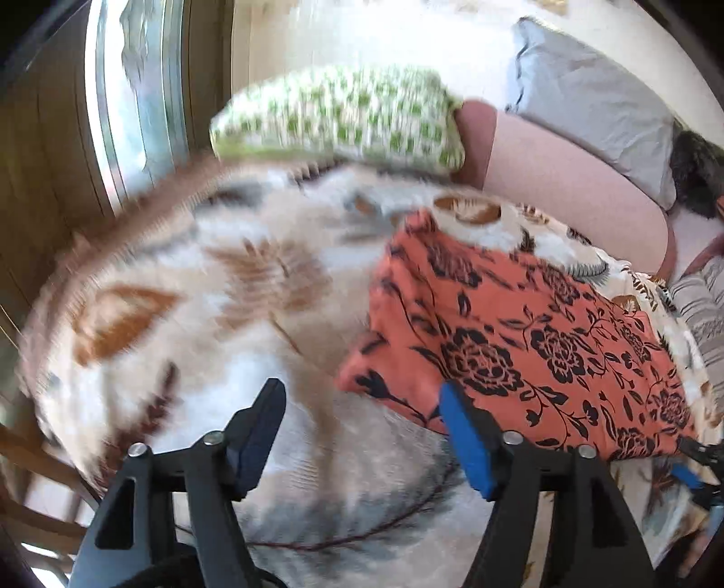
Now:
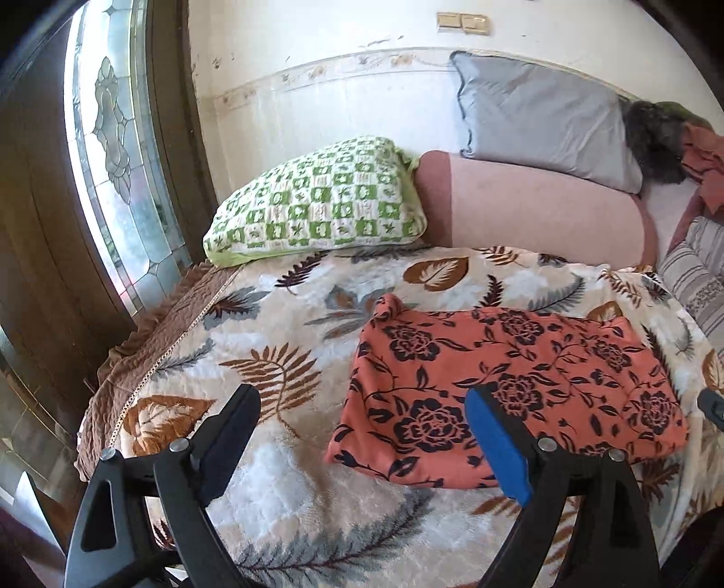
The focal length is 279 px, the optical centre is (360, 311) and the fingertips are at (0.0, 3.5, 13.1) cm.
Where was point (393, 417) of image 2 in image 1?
[438, 335]
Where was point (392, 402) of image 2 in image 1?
[434, 319]
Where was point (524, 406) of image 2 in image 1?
[569, 367]
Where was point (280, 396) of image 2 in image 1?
[278, 300]
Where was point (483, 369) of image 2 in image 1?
[527, 314]
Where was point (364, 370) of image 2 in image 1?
[401, 274]
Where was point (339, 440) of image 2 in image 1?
[367, 354]
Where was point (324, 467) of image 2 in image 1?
[330, 401]
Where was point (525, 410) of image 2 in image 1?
[569, 371]
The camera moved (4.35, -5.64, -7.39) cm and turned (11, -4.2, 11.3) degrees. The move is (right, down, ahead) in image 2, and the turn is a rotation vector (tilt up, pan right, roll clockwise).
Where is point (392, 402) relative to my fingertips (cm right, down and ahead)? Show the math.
Same point in image 1: (434, 319)
Lens distortion: small
Without the rotation = (434, 319) rotated by (-11, 4.2, -11.3) degrees = (464, 356)
Disparity in x = 464 − 392 = 72 px
Pixels from centre = 464 − 360 = 104 px
Depth = (focal length × move right − pixels from centre × move ahead) ÷ disparity = (279 × 4.35 − 104 × (-7.39)) ÷ 72 = (1213.65 − (-768.56)) ÷ 72 = 1982.21 ÷ 72 = 27.5 cm
Right of the camera ≈ 3.3 cm
Down from the camera ≈ 9.5 cm
Offset = (right, down, depth) − fingertips = (3.3, 9.5, 27.5) − (0.0, 3.5, 13.1) = (3.3, 6.0, 14.4) cm
Would closing now pinch that exact spot? no
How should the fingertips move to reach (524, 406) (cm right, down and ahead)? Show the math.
Same point in image 1: (569, 367)
Lens distortion: too large to triangulate
Estimated depth ≈ 25.6 cm
Right of the camera ≈ 18.1 cm
Down from the camera ≈ 10.6 cm
Offset = (right, down, depth) − fingertips = (18.1, 10.6, 25.6) − (0.0, 3.5, 13.1) = (18.1, 7.1, 12.5) cm
Would closing now pinch that exact spot? no
